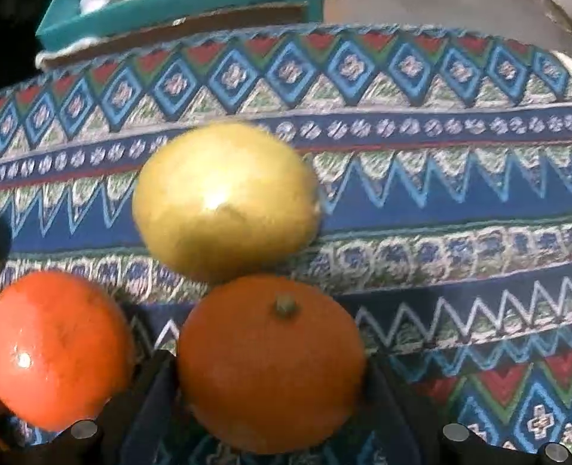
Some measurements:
(1) Judging from the image, how far is the spot at (384,178) from the pear near (225,199)? Use inches.
Solution: 3.9 in or so.
(2) Judging from the image, how far is the orange near (270,364) from the spot at (389,283)? Use inches.
Solution: 3.7 in or so.
(3) Judging from the image, how far is the spot at (212,5) from the spot at (259,336)? Use inches.
Solution: 15.7 in or so.
(4) Judging from the image, how far is the spot at (194,301) from the spot at (261,447)? Use inches.
Solution: 3.5 in or so.
(5) Is the spot at (261,447) at a shallower depth than the pear near (225,199)? True or false?
Solution: true
(6) Does the orange near (270,364) appear deeper in the image than the spot at (384,178)? True or false?
Solution: false
